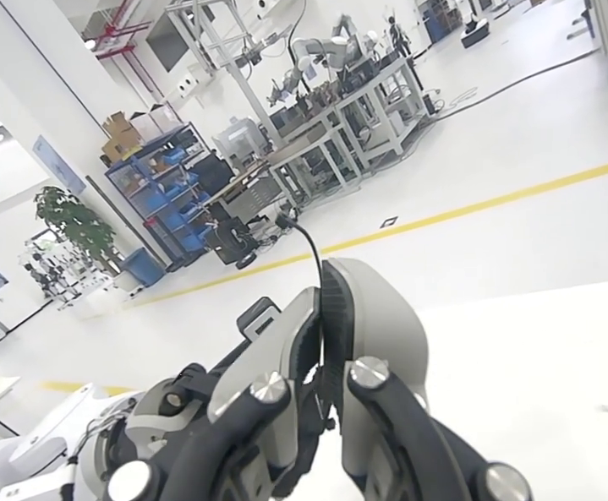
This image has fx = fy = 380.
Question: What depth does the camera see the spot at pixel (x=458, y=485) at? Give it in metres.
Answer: The range from the camera to the spot at pixel (x=458, y=485) is 0.06 metres.

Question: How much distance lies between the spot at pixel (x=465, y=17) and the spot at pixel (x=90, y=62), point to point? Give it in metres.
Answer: Taking depth into account, the spot at pixel (x=465, y=17) and the spot at pixel (x=90, y=62) are 5.06 metres apart.

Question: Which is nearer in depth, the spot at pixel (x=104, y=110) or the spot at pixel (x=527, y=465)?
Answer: Of the spot at pixel (x=104, y=110) and the spot at pixel (x=527, y=465), the camera is closer to the spot at pixel (x=527, y=465).

